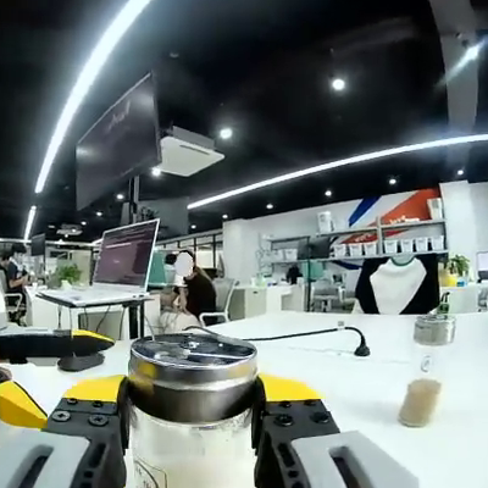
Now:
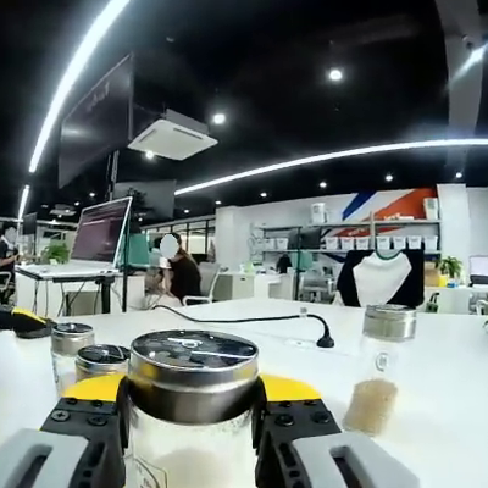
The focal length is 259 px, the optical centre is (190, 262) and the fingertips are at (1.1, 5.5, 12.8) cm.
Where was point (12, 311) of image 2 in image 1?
[72, 335]
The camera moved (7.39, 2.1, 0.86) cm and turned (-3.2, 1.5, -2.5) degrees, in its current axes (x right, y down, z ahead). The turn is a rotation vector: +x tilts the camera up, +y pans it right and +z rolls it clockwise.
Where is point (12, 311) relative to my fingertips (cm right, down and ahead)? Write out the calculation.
Match in image 1: (72, 335)
Lens distortion: too large to triangulate
Depth by eye ≈ 25.1 cm
Right of the camera ≈ -21.2 cm
Down from the camera ≈ 5.9 cm
From the fingertips = (right, down, depth) - fingertips = (-21.2, 5.9, 25.1) - (1.1, 5.5, 12.8) = (-22.3, 0.4, 12.3) cm
Would closing now pinch that exact spot? no
